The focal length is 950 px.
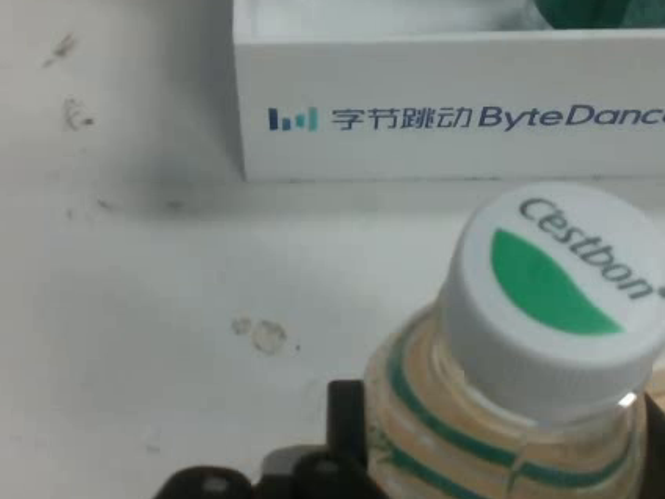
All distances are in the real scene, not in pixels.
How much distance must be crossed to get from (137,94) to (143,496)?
0.170 meters

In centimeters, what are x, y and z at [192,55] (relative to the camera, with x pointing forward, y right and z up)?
(40.9, -6.0, 8.3)

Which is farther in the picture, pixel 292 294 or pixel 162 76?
pixel 162 76

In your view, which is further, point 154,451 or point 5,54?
point 5,54

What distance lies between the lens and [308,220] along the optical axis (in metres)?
0.368

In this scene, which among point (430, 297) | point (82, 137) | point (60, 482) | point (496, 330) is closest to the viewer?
point (496, 330)

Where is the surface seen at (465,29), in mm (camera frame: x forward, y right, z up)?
(414, 58, 96)

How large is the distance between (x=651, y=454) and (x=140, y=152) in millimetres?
271

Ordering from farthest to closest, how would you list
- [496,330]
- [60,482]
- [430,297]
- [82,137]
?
[82,137], [430,297], [60,482], [496,330]

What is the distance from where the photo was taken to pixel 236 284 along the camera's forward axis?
0.353 metres

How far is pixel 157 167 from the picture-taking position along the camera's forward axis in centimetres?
37.9

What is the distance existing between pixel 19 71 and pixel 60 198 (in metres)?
0.069

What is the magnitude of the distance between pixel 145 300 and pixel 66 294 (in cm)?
2.9

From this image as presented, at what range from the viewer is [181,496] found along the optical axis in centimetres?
12.5

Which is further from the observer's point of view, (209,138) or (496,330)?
(209,138)

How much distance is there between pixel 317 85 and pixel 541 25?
10.1cm

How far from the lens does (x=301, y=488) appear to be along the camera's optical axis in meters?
0.128

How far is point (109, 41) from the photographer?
1.354ft

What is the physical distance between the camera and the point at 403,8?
0.420 metres

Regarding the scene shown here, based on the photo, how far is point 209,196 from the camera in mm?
373

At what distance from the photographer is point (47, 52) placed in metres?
0.410

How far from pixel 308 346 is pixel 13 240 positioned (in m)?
0.120

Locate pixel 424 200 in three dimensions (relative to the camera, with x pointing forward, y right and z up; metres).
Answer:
(0.373, 0.036, 0.019)
